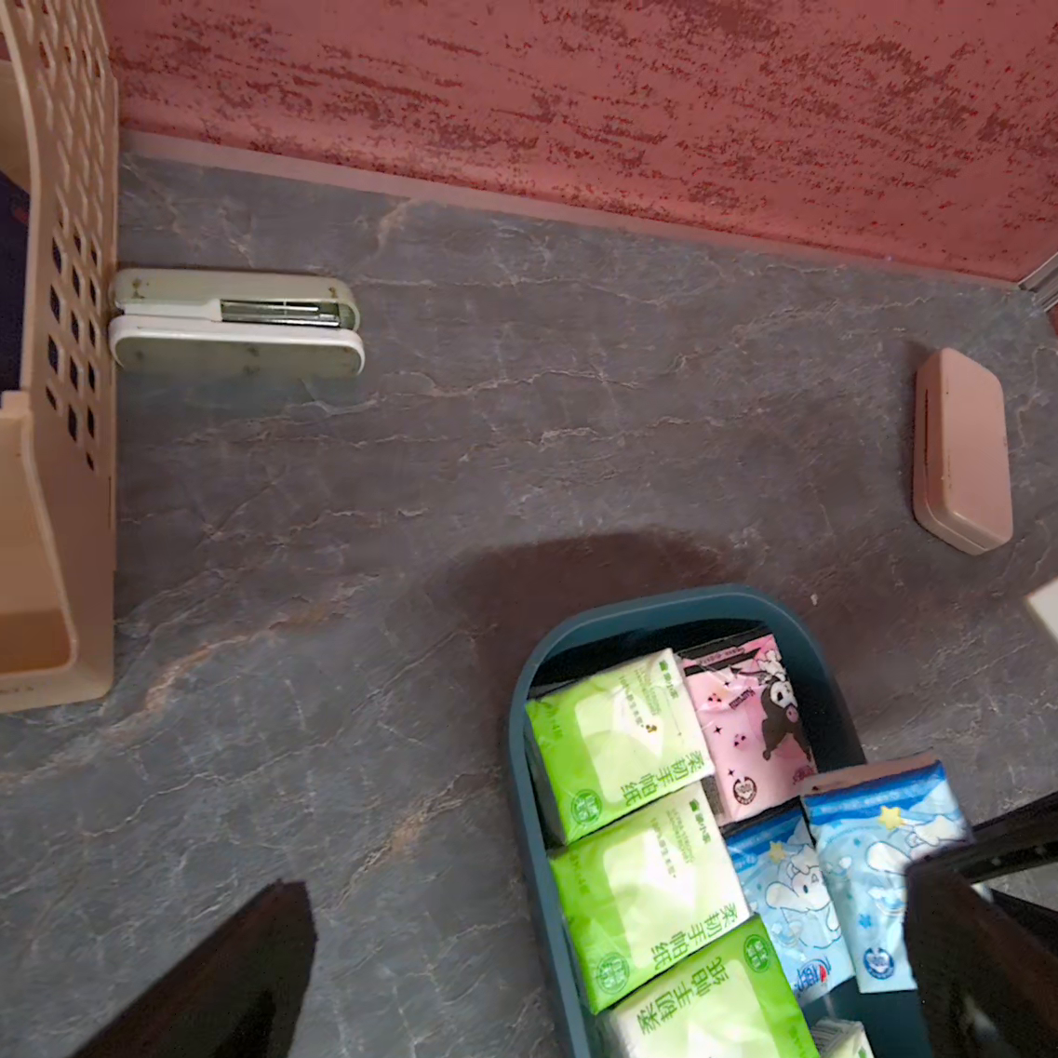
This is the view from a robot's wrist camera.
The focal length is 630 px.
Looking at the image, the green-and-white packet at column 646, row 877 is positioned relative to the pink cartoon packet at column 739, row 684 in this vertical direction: down.
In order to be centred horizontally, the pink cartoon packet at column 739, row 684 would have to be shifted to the left.
